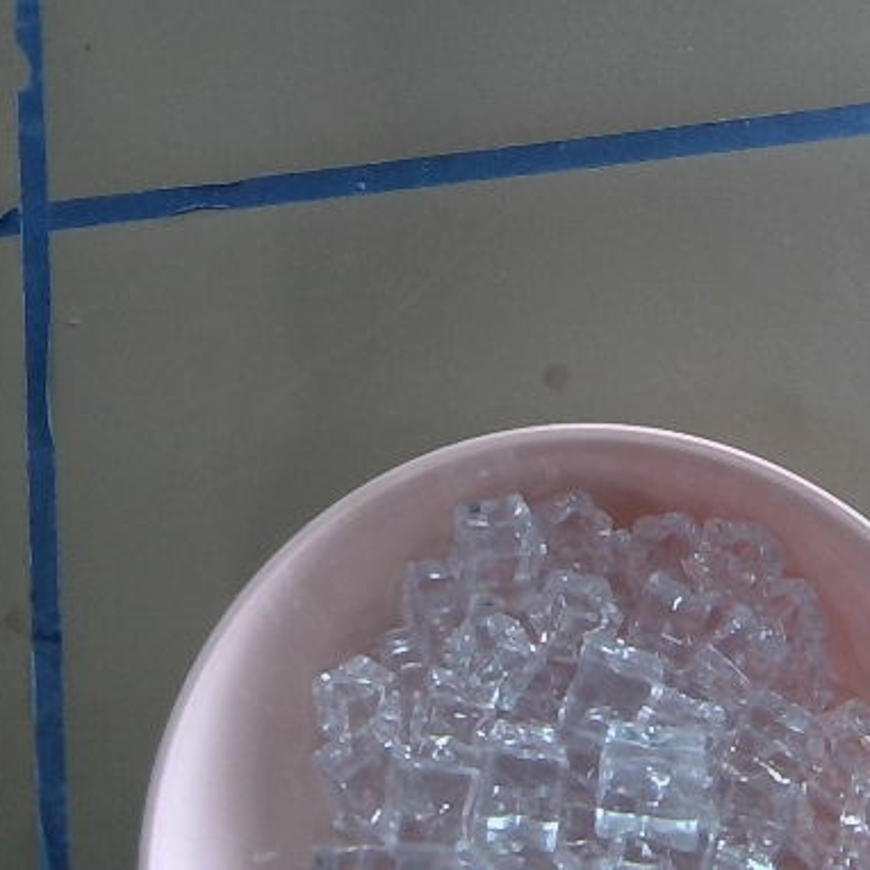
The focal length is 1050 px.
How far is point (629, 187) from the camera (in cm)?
34.5
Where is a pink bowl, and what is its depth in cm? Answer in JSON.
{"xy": [235, 789], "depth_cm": 26.6}
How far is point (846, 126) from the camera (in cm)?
34.1
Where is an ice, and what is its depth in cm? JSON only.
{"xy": [654, 780], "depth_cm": 27.8}
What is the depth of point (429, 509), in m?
0.27
